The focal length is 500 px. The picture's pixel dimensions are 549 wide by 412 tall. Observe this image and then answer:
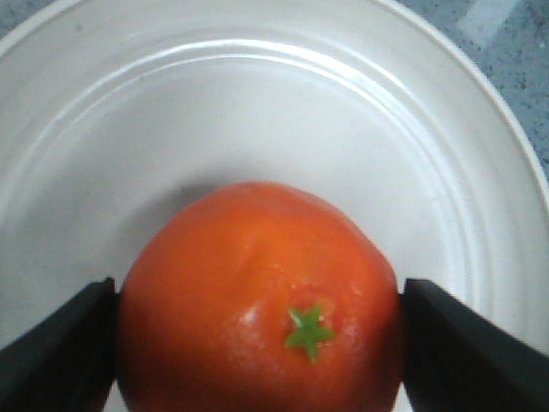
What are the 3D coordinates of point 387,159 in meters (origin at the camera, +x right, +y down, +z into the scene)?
(0.042, -0.017, 0.185)

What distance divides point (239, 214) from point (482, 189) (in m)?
0.113

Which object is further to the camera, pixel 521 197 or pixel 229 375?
pixel 521 197

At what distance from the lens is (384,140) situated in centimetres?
18.5

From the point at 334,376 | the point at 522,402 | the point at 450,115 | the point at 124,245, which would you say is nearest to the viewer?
the point at 522,402

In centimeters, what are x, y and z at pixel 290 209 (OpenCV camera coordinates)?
(0.3, 0.1, 10.6)

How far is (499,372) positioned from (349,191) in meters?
0.109

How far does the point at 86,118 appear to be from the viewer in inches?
6.28

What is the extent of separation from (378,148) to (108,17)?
0.102m

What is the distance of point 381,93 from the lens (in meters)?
0.182

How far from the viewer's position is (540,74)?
0.686 ft

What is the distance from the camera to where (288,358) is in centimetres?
9.0

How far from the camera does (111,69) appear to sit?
0.157m

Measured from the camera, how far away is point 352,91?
0.182m

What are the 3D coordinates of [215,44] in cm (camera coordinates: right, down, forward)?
(-2.0, -5.4, 16.6)

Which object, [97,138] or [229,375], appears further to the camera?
[97,138]

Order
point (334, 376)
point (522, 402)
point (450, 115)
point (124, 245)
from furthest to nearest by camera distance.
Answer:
1. point (450, 115)
2. point (124, 245)
3. point (334, 376)
4. point (522, 402)

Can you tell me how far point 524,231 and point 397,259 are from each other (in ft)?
0.141

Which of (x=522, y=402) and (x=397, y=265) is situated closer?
(x=522, y=402)

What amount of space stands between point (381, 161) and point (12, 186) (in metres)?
0.125

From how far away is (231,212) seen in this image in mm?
103

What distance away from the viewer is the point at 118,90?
0.162 metres
